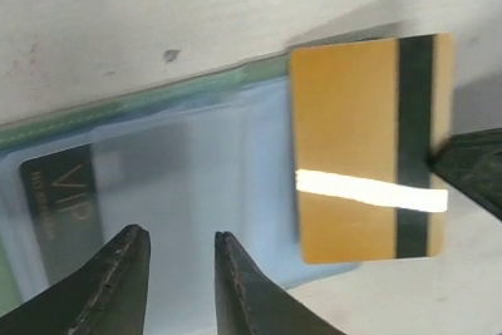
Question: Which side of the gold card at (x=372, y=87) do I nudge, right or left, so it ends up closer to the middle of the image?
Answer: right

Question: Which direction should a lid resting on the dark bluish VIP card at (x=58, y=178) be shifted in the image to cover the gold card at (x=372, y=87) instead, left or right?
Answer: right

